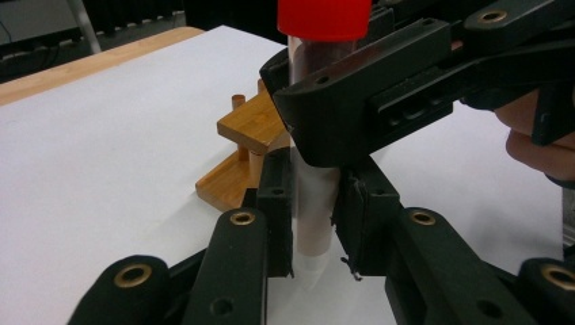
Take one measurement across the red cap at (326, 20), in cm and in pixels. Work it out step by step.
Actual size ≈ 2.0 cm
Opposite edges: (278, 20), (368, 20)
Size in the image = 368 - 278 = 90 px
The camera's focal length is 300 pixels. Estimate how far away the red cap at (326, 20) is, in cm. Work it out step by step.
Distance from the camera = focal length · actual size / size in the image = 300 · 2.0 / 90 = 6.7 cm
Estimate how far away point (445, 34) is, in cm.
6.3
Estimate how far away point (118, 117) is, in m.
0.302
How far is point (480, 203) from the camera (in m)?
0.244
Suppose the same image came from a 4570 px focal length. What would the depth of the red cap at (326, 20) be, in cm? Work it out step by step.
Distance from the camera = focal length · actual size / size in the image = 4570 · 2.0 / 90 = 101.6 cm
